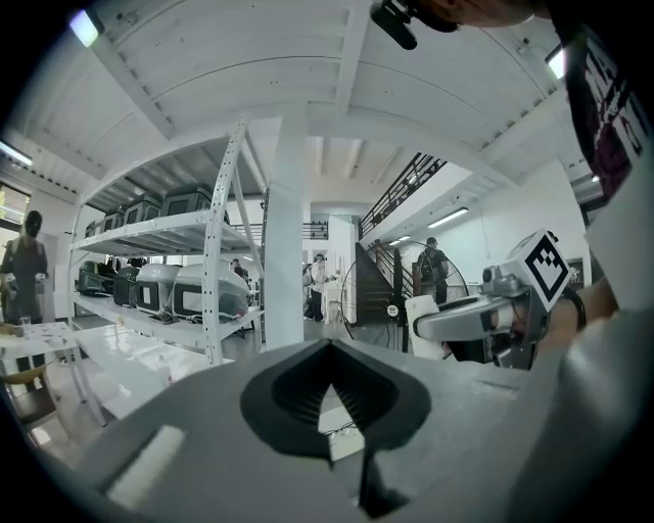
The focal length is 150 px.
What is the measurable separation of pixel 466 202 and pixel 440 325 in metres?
4.07

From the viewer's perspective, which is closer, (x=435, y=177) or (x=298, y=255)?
(x=298, y=255)

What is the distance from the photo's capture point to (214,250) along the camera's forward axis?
43.0cm

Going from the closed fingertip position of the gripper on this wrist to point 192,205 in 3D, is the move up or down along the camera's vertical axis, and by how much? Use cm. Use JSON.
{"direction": "up", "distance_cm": 30.8}

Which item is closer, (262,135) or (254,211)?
(262,135)

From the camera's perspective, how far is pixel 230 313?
57.4 cm

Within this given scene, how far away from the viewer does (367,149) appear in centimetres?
459.4

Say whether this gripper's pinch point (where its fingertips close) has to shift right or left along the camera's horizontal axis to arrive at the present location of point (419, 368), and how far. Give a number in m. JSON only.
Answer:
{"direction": "right", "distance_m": 0.032}

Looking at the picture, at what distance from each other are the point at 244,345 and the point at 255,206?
4516 mm

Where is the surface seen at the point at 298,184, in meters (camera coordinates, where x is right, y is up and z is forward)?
(-0.197, 0.528, 0.957)

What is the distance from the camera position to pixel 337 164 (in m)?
5.51

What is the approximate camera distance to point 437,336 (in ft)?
0.38

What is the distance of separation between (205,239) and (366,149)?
5.99 metres

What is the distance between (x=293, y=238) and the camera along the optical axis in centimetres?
91.5

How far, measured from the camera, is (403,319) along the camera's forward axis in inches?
32.07

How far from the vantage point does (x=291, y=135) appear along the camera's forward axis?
99.6 centimetres

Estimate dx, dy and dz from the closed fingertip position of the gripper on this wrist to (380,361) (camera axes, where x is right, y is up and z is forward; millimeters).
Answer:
(18, 5, -43)

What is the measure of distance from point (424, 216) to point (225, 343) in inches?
187.69

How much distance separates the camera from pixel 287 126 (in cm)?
100.2

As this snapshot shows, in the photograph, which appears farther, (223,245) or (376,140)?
(376,140)

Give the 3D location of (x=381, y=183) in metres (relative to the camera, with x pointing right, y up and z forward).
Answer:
(2.263, 3.394, 5.936)

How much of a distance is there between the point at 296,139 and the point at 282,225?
737 mm

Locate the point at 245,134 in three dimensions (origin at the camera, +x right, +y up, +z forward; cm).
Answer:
(-38.8, 60.7, 54.8)

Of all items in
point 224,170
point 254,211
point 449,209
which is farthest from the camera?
point 254,211

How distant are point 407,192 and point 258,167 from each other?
3780mm

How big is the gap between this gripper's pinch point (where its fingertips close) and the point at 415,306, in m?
0.09

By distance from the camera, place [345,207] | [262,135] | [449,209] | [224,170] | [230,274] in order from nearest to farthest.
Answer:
[224,170]
[230,274]
[262,135]
[449,209]
[345,207]
